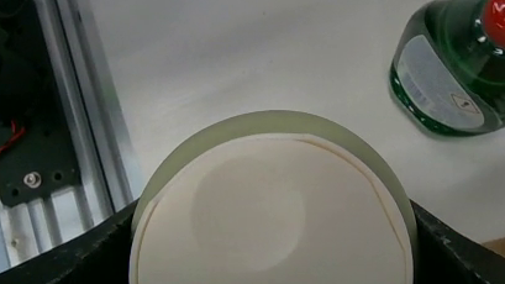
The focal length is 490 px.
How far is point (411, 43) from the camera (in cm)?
30.8
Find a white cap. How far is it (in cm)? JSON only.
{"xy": [272, 263], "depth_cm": 9.9}
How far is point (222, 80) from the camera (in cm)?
41.7
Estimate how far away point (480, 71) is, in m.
0.239
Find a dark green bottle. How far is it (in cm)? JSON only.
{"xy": [467, 62], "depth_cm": 24.0}
